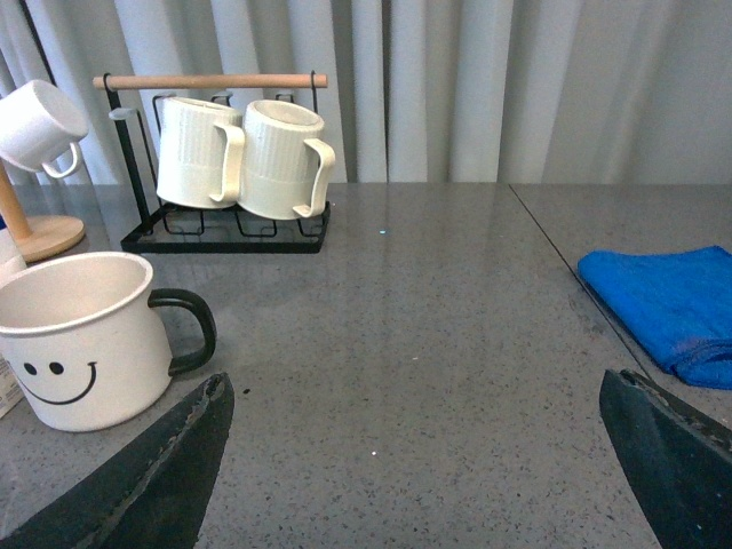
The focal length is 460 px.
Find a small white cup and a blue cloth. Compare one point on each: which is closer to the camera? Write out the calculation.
Small white cup: pixel (201, 134), depth ≈ 43.2 cm
Blue cloth: pixel (671, 300), depth ≈ 38.2 cm
Comparison: 38.2 < 43.2
Closer: blue cloth
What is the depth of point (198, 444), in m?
0.08
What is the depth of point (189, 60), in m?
0.66
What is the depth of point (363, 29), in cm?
62.2
